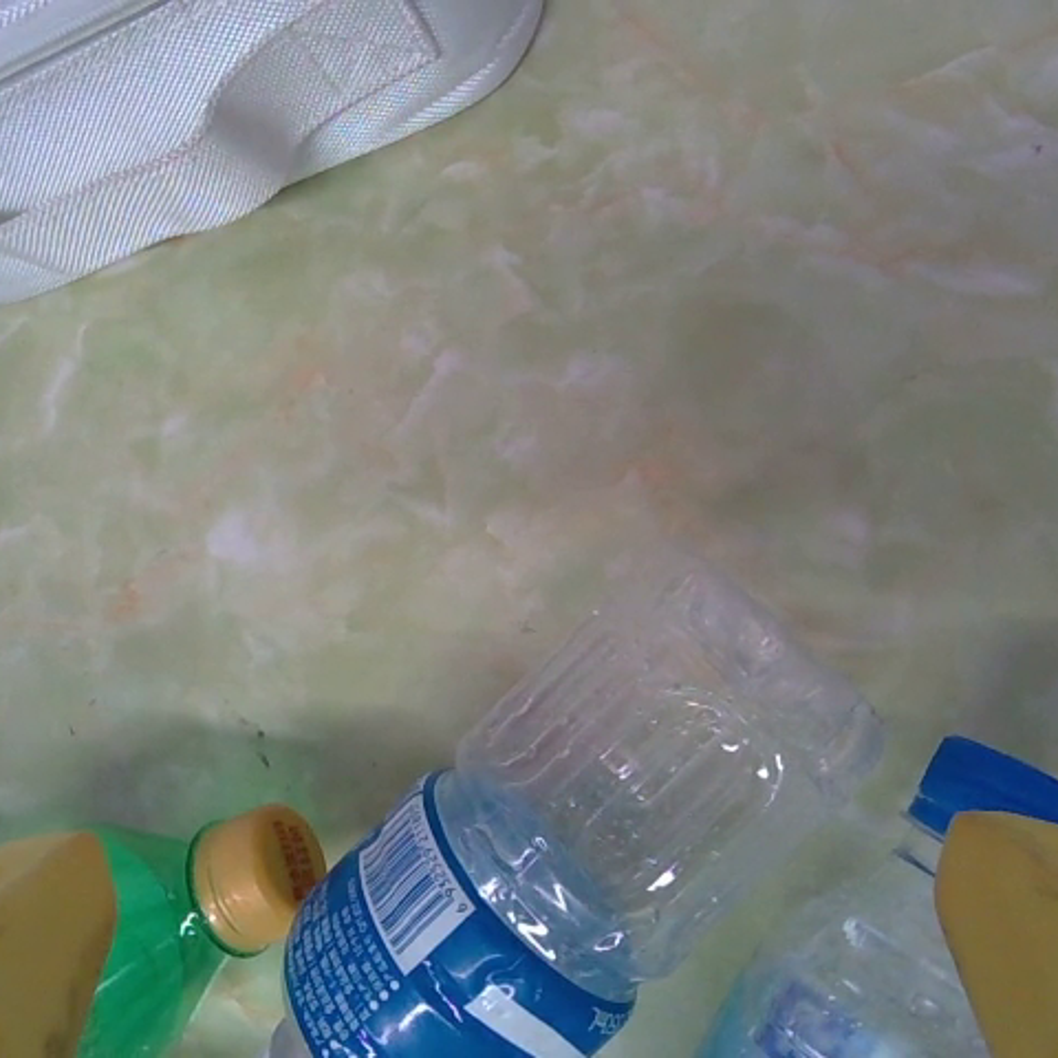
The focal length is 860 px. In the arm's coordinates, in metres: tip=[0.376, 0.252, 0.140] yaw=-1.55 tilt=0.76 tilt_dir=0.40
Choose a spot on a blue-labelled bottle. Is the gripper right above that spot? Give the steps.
Blue-labelled bottle: at (567, 860)
Going straight down, the gripper lands at: (697, 805)
Gap right in the image ≈ -0.016 m
Gap up in the image ≈ -0.007 m
Image right, in the arm's axes = (cos(yaw), sin(yaw)) = (cos(-1.55), sin(-1.55)) = (0.021, -1.000)
Image up, in the arm's axes = (-sin(yaw), cos(yaw)) = (1.000, 0.021)
Move = gap right · image right + gap up · image up = -0.016 · (0.021, -1.000) + (-0.007) · (1.000, 0.021) = (-0.007, 0.016) m
New position = tip + move = (0.376, 0.252) + (-0.007, 0.016) = (0.369, 0.268) m
Distance to move = √((-0.007)² + 0.016²) = 0.017 m
Lined up (within 0.02 m)? 0.017 < 0.02, so yes
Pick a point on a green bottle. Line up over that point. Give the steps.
Green bottle: at (153, 970)
Going straight down, the gripper lands at: (697, 805)
Gap right in the image ≈ -0.120 m
Gap up in the image ≈ -0.034 m
Image right, in the arm's axes = (cos(yaw), sin(yaw)) = (cos(-1.55), sin(-1.55)) = (0.021, -1.000)
Image up, in the arm's axes = (-sin(yaw), cos(yaw)) = (1.000, 0.021)
Move = gap right · image right + gap up · image up = -0.120 · (0.021, -1.000) + (-0.034) · (1.000, 0.021) = (-0.037, 0.119) m
New position = tip + move = (0.376, 0.252) + (-0.037, 0.119) = (0.339, 0.371) m
Distance to move = √((-0.037)² + 0.119²) = 0.125 m
Lined up before moving (within 0.02 m)? 0.125 ≥ 0.02, so no
